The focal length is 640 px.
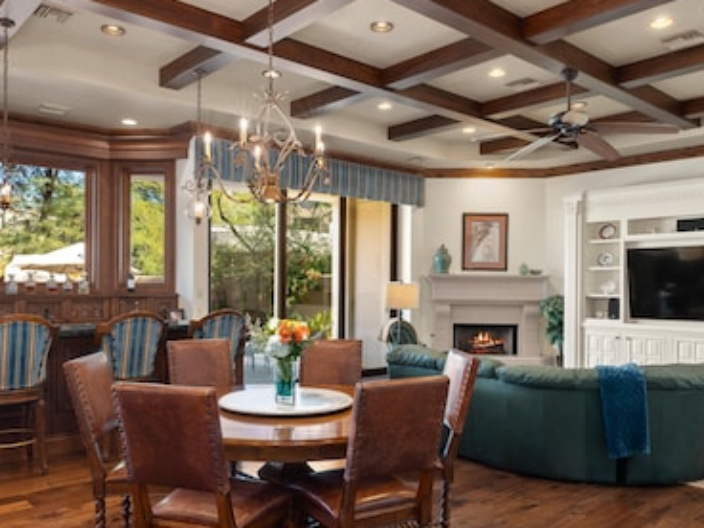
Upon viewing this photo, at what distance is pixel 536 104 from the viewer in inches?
239

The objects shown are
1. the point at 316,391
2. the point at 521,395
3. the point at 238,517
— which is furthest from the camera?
the point at 521,395

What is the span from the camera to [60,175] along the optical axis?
6.28m

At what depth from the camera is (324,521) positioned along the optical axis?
2633 mm

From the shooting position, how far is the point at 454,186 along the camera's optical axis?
8656 millimetres

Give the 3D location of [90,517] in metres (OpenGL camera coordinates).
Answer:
(-1.46, -1.42, -3.58)

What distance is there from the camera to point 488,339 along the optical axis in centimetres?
859

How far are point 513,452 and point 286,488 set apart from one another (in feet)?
6.87

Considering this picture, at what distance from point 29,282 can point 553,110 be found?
5.48 meters

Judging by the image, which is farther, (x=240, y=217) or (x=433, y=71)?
(x=240, y=217)

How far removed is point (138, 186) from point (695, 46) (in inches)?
203

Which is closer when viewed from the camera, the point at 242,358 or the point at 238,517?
the point at 238,517

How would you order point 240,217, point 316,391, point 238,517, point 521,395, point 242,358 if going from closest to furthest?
point 238,517 < point 316,391 < point 521,395 < point 242,358 < point 240,217

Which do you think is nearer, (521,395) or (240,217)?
(521,395)

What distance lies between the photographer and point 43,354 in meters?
4.46

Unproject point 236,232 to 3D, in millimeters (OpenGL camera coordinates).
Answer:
(-1320, 356, -7326)

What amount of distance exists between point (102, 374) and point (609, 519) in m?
2.86

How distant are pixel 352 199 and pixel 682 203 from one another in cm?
398

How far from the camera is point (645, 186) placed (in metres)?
7.50

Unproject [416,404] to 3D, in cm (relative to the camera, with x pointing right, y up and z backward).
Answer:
(26, -56, -256)

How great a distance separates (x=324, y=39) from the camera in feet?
15.5

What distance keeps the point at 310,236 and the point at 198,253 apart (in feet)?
6.66

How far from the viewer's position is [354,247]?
28.5 feet
